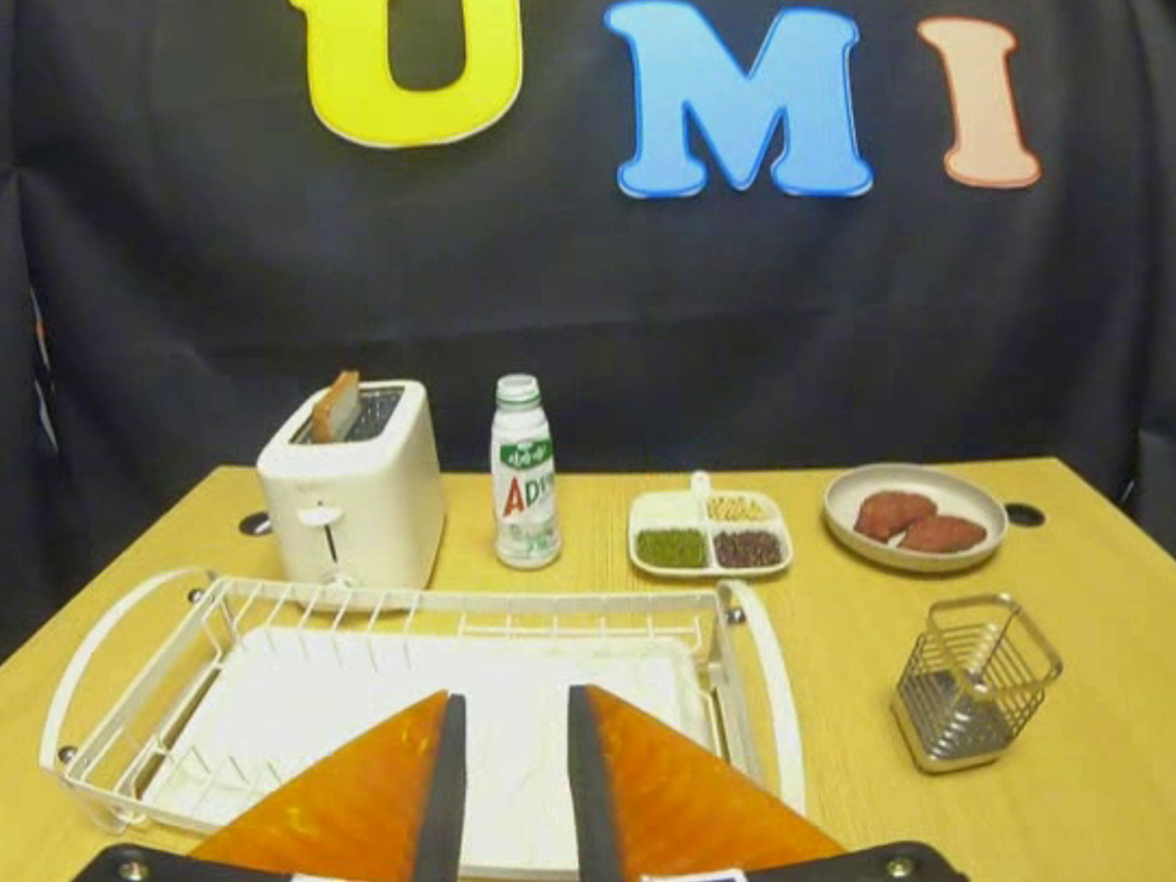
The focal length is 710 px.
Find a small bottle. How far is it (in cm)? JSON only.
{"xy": [525, 475], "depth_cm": 59.6}
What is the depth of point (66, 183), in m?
0.791
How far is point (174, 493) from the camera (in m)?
0.931
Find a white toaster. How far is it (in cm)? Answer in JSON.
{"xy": [354, 488], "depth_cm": 52.0}
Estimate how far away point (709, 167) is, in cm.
82.0
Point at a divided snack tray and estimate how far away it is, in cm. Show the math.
Position in the image: (709, 534)
Edge pixels: (626, 527), (787, 527)
Apparent size = 787 − 626 = 161 px
Physical size ≈ 15.7 cm
Distance = focal length × physical size ÷ apparent size = 710 × 15.7 ÷ 161 = 69.2 cm
